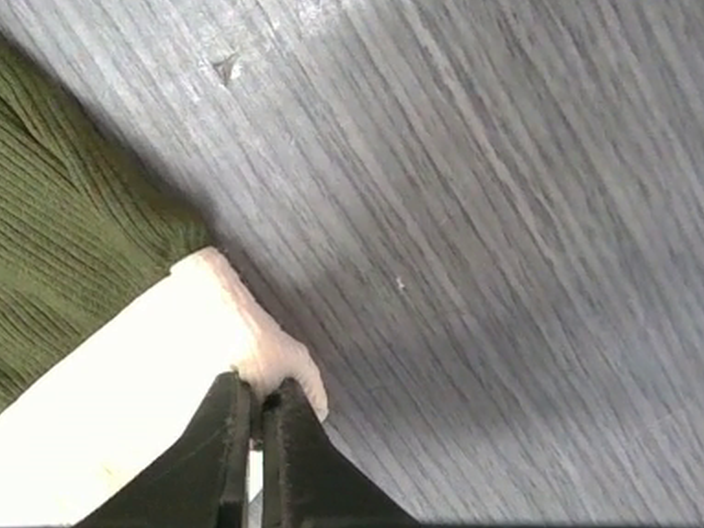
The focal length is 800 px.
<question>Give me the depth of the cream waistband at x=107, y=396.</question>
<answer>6.0 in.</answer>
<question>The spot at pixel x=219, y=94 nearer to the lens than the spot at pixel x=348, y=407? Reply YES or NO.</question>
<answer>YES.</answer>
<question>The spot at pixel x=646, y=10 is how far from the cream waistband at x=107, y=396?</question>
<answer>4.5 in.</answer>
